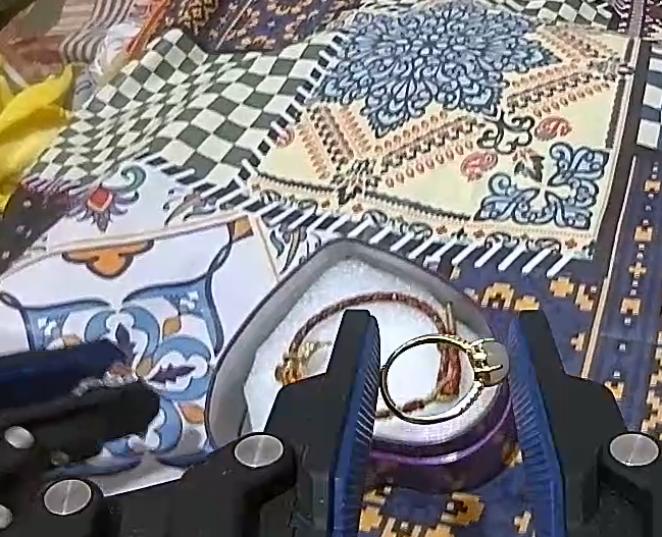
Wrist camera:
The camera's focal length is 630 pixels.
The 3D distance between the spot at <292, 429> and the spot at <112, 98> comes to 0.46 m.
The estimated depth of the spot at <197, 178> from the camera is 0.32 m.
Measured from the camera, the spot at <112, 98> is 0.49 m away.
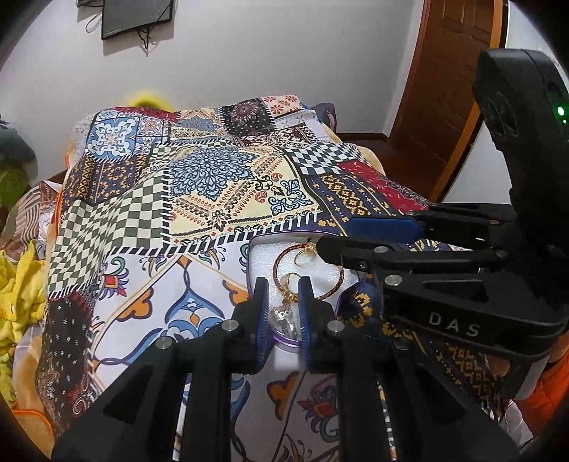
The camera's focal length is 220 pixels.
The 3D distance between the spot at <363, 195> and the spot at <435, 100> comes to 1.81 m.
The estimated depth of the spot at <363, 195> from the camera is 0.27 m.
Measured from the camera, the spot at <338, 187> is 0.29 m away.
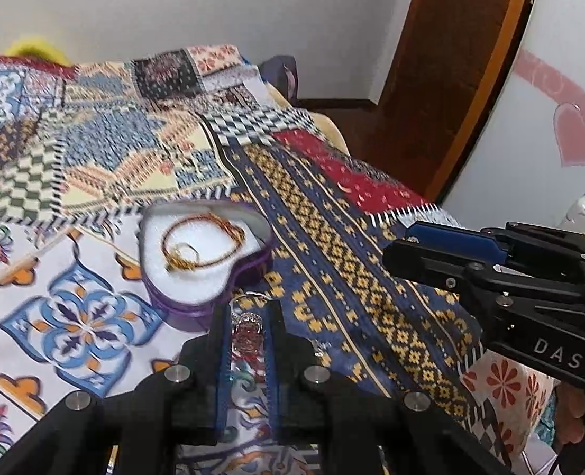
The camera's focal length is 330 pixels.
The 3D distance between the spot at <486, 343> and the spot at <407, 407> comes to 0.05 m.
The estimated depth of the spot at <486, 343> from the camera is 0.10 m.
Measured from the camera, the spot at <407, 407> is 0.07 m away.
